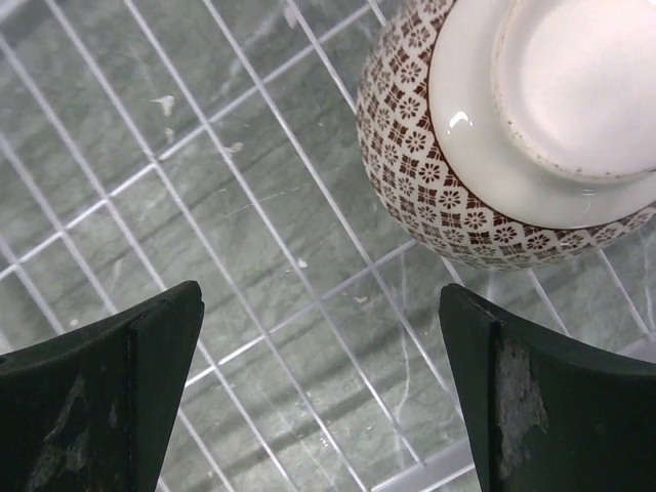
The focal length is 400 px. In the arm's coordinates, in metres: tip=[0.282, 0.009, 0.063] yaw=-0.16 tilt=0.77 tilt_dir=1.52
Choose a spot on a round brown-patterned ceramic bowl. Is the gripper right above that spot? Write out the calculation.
Round brown-patterned ceramic bowl: pixel (420, 189)
Going straight down, the gripper lands at: (341, 262)
Gap right in the picture ≈ 0.030 m
Gap up in the picture ≈ 0.036 m
Picture right, in the arm's axes = (cos(yaw), sin(yaw)) = (cos(-0.16), sin(-0.16)) = (0.987, -0.159)
Picture up, in the arm's axes = (-sin(yaw), cos(yaw)) = (0.159, 0.987)
Move = gap right · picture right + gap up · picture up = 0.030 · (0.987, -0.159) + 0.036 · (0.159, 0.987) = (0.035, 0.031) m
Goal = tip + move = (0.282, 0.009) + (0.035, 0.031) = (0.317, 0.040) m
Distance to move = √(0.035² + 0.031²) = 0.047 m
Lined up (within 0.02 m)? 0.047 ≥ 0.02, so no
